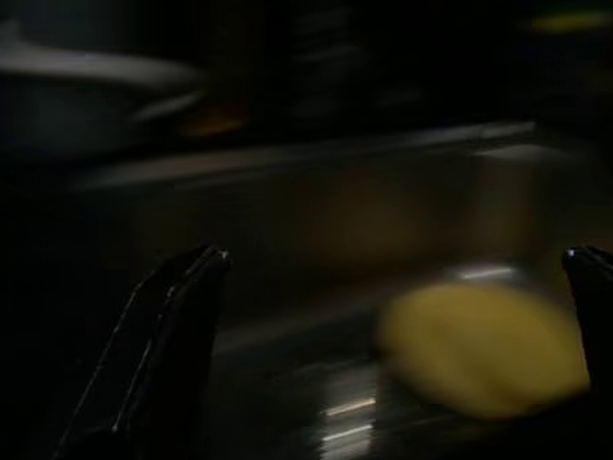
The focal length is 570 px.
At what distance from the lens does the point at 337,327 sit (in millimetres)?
609

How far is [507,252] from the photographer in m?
0.683

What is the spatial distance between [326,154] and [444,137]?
149mm

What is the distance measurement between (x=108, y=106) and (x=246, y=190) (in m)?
0.136

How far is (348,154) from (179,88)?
176mm

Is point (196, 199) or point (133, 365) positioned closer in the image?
point (133, 365)

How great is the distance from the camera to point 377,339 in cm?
59.3

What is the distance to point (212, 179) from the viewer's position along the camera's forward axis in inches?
19.95

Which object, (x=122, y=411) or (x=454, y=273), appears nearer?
(x=122, y=411)

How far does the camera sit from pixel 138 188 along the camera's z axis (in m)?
0.477

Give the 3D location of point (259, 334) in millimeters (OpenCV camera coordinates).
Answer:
(-47, 103, 581)

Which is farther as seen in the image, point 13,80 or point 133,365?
point 13,80

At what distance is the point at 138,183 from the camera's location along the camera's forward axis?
18.87 inches

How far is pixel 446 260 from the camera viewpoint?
2.259 ft

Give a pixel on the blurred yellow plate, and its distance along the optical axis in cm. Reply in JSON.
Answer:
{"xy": [486, 350], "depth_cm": 55.3}

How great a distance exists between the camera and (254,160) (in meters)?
0.534

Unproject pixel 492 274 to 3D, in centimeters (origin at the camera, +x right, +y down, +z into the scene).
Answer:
(22.7, 5.4, 68.5)

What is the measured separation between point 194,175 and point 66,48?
14.0 centimetres
